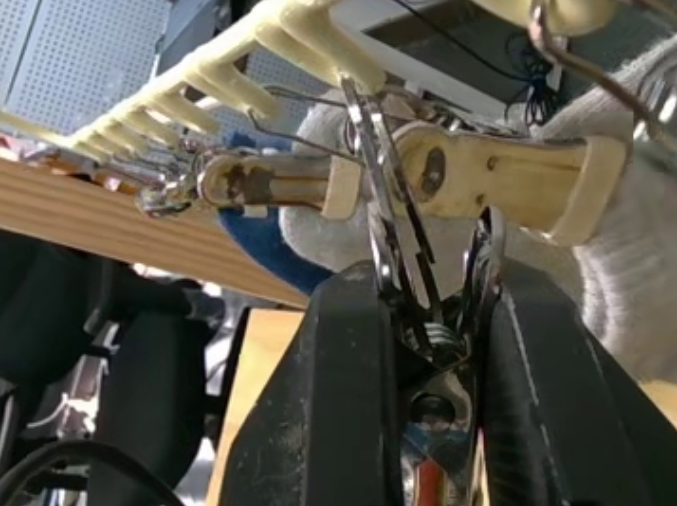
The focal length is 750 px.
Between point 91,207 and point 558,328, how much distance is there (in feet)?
1.545

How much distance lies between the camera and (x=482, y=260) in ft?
0.292

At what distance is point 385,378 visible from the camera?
0.235 feet

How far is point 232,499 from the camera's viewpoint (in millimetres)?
67

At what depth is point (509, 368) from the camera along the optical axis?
7.7 cm

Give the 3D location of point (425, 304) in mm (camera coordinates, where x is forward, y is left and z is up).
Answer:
(98, -12, -7)

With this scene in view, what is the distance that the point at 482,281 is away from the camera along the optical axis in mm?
87

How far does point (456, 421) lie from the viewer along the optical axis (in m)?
0.090

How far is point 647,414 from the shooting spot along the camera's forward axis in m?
0.071

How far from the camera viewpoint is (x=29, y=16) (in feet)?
5.191

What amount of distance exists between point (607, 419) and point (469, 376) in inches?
0.88

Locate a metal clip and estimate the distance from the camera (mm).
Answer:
(429, 311), 92 mm

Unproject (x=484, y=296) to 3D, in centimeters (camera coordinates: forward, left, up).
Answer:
(8.6, -1.7, -0.5)

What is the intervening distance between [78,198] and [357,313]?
46.1 cm
